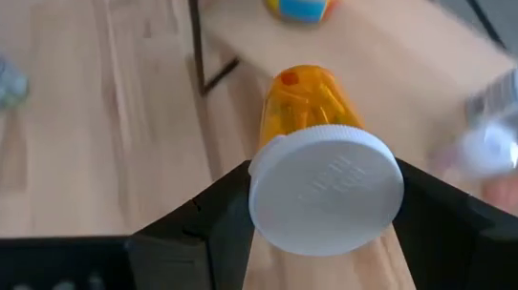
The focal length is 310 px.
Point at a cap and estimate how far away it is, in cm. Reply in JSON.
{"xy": [325, 199], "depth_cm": 8.6}
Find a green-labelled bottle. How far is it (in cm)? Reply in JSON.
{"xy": [5, 80], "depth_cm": 32.2}
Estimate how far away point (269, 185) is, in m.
0.083
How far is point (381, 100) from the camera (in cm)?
27.8
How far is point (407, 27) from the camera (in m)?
0.318
